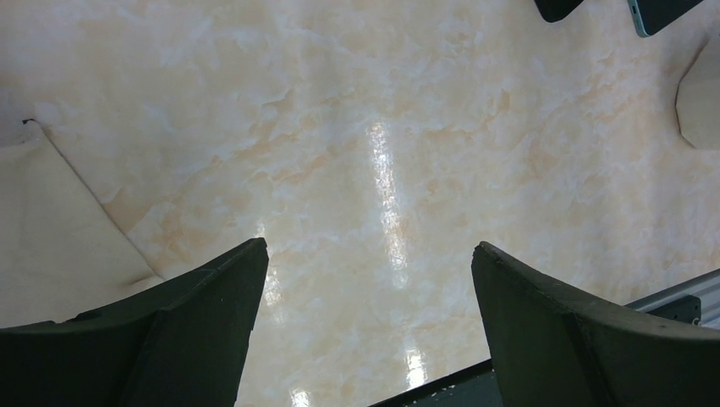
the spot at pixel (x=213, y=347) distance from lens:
10.0 cm.
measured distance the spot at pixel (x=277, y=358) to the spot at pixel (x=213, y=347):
25.6 cm.
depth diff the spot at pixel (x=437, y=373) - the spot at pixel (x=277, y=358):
6.0 cm.
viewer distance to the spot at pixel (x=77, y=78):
25.1 cm.
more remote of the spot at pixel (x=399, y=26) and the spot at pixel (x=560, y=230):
The spot at pixel (x=560, y=230).
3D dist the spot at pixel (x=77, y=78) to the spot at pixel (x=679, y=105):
60.0 cm.
